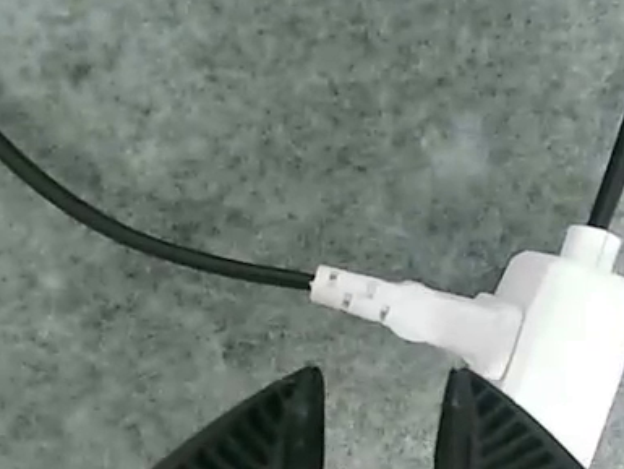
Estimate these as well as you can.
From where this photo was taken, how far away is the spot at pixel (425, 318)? ~13.5 centimetres
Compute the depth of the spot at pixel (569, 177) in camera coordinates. ~15.4 centimetres
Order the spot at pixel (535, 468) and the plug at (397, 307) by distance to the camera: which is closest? the spot at pixel (535, 468)
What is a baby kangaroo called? A joey
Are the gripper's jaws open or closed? The gripper's jaws are open, with a gap between them.
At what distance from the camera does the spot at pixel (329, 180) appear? ~15.1 centimetres
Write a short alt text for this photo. White connectors and dark cords near gripper jaws
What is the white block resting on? The white block is resting on a mottled grey surface.
